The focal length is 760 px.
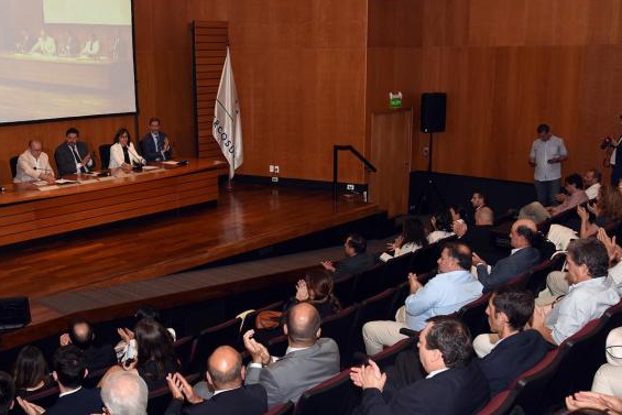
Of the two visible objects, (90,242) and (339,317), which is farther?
(90,242)

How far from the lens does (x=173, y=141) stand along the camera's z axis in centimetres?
1185

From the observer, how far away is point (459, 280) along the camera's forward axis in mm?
4923

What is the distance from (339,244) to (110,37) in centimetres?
438

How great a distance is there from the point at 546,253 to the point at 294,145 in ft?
18.1

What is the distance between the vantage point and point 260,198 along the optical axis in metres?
10.9

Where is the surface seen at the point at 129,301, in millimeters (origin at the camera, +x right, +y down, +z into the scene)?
(-1514, 780, 6179)

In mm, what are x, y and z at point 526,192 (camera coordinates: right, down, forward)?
(3091, -215, 11240)

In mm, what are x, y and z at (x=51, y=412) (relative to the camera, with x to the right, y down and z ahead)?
(-1253, 989, 3529)

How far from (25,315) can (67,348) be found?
1724mm

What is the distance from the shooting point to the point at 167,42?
38.0 feet

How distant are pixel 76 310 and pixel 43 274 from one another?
1344 mm

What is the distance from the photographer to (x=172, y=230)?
9000 millimetres

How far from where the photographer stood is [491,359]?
11.8 feet

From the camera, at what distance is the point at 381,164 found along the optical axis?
11202 mm

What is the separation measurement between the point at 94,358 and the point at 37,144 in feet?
15.1

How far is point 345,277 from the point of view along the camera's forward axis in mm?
5800

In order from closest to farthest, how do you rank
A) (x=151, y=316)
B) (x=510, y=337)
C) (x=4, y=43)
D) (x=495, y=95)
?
1. (x=510, y=337)
2. (x=151, y=316)
3. (x=4, y=43)
4. (x=495, y=95)

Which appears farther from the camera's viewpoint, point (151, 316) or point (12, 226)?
point (12, 226)

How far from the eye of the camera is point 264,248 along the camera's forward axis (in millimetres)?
8858

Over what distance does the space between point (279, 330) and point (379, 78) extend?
6.63m

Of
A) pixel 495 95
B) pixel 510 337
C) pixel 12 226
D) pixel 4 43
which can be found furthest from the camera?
pixel 495 95

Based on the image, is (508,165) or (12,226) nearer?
(12,226)
